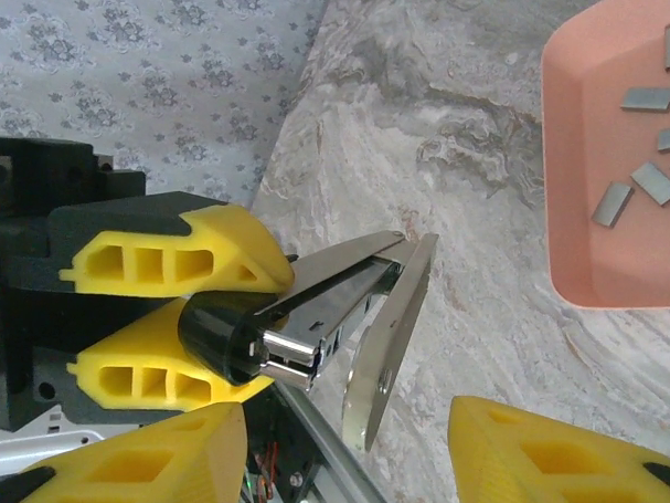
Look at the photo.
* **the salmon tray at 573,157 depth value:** 11in.
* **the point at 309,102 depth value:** 23in.
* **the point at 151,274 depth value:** 5in.
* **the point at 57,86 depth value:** 22in.
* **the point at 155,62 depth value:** 23in.
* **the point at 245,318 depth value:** 5in.
